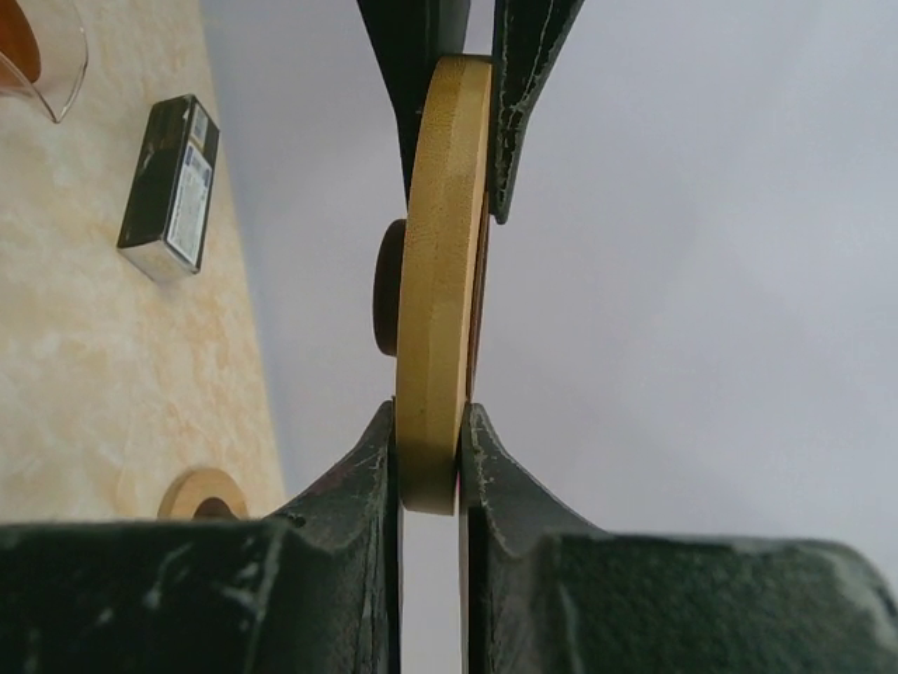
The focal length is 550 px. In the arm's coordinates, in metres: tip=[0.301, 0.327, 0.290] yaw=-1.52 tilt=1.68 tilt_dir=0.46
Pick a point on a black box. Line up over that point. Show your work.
Black box: pixel (166, 214)
Spot straight below the gripper: left of the image
Gap right in the image ≈ -0.036 m (measured in the arm's xy plane; from this camera angle, the point appears right of the landing spot)
Gap up in the image ≈ 0.326 m
Image right, in the arm's axes = (cos(yaw), sin(yaw)) = (cos(-1.52), sin(-1.52)) = (0.051, -0.999)
Image up, in the arm's axes = (-sin(yaw), cos(yaw)) = (0.999, 0.051)
Move = gap right × image right + gap up × image up = -0.036 × (0.051, -0.999) + 0.326 × (0.999, 0.051) = (0.324, 0.053) m
Goal = tip + move = (0.301, 0.327) + (0.324, 0.053) = (0.625, 0.380) m
Length of the move = √(0.324² + 0.053²) = 0.328 m
Lined up before the move (within 0.02 m)? 0.328 ≥ 0.02, so no
